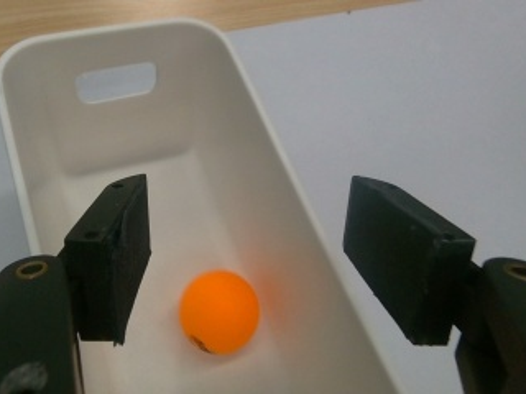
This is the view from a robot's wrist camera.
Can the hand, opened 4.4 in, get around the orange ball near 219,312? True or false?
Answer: true
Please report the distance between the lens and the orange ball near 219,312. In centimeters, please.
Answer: About 18.7 cm.
